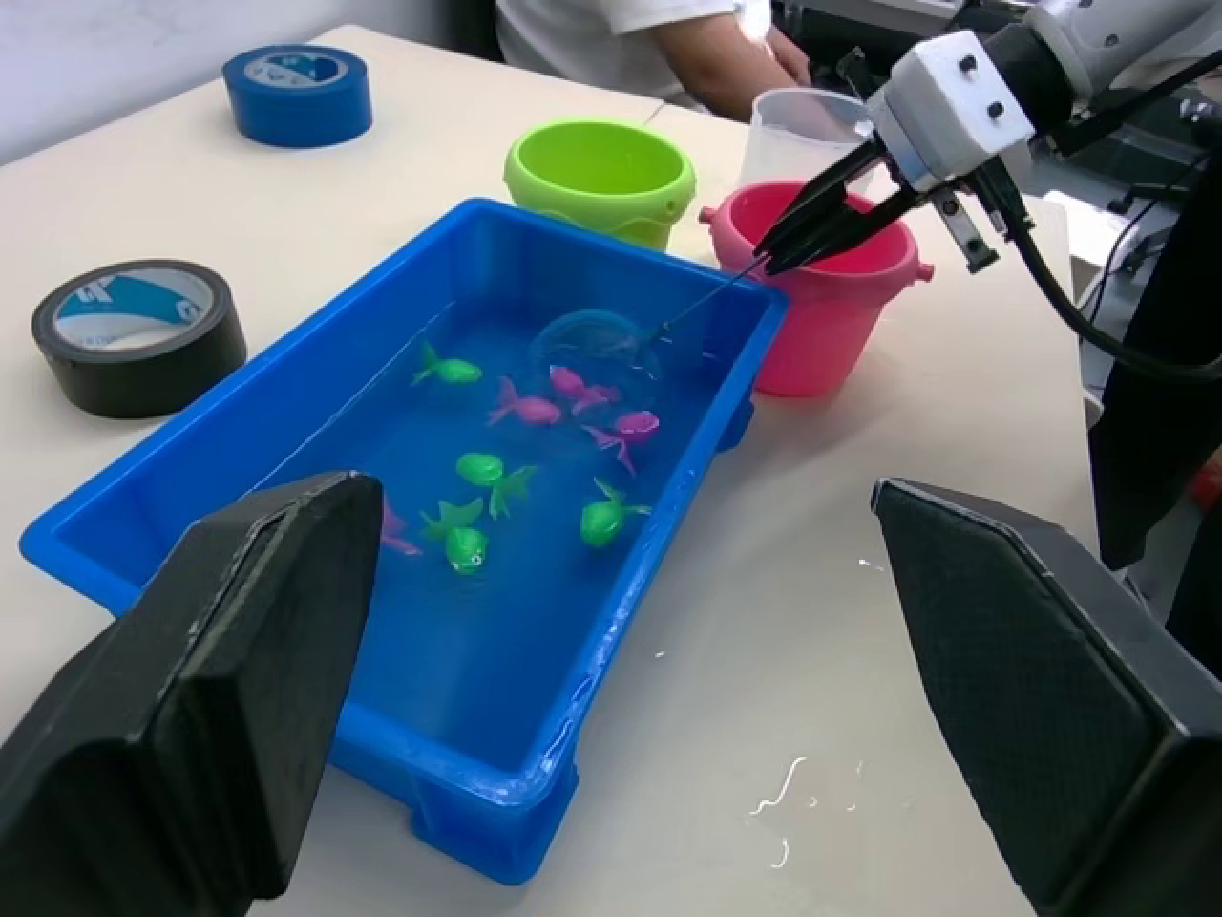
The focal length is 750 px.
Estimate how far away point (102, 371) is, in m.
0.359
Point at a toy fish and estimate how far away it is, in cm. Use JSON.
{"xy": [604, 516], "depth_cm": 33.4}
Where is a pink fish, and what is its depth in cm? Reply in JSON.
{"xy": [537, 411], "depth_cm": 39.2}
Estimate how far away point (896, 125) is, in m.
0.288
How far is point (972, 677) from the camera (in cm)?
7.8
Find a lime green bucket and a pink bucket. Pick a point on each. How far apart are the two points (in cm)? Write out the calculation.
Lime green bucket: at (604, 176), depth ≈ 50.6 cm
Pink bucket: at (837, 297), depth ≈ 38.7 cm
Gap across the image ≈ 16.2 cm
Depth gap = 50.6 - 38.7 = 11.9 cm
Straight-line distance = sqrt(gap across the image^2 + depth gap^2) = sqrt(16.2^2 + 11.9^2) = 20.1 cm
